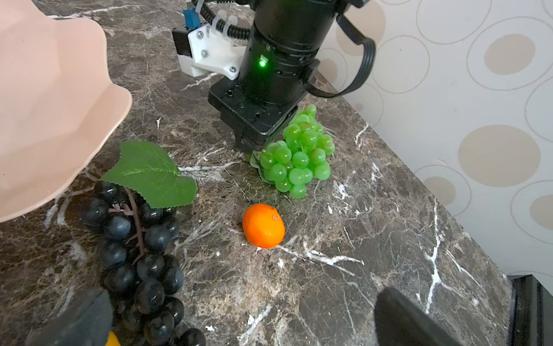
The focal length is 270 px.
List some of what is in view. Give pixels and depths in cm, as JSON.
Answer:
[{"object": "black grapes", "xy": [141, 269], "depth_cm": 18.2}, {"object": "green leaf", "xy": [150, 173], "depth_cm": 21.8}]

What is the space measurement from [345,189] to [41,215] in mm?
354

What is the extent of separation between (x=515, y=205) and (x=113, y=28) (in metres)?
0.704

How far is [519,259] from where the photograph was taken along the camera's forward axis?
55.9cm

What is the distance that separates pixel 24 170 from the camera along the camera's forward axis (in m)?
0.187

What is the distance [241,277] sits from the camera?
0.846 ft

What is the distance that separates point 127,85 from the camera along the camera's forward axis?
302 millimetres

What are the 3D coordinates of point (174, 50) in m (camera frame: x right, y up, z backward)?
(-0.155, 0.174, -0.383)

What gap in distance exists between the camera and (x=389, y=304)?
0.312ft

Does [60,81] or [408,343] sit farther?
[60,81]

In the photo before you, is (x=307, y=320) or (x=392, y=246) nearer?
(x=307, y=320)

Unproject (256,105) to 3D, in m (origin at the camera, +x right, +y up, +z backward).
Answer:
(-0.019, 0.056, -0.237)

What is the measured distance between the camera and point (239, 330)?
0.766 ft

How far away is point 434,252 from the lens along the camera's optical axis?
1.448 feet

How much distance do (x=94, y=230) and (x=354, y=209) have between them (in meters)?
0.317

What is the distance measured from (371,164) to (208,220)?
1.048 ft

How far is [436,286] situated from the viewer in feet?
1.315

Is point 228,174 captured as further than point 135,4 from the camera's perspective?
No
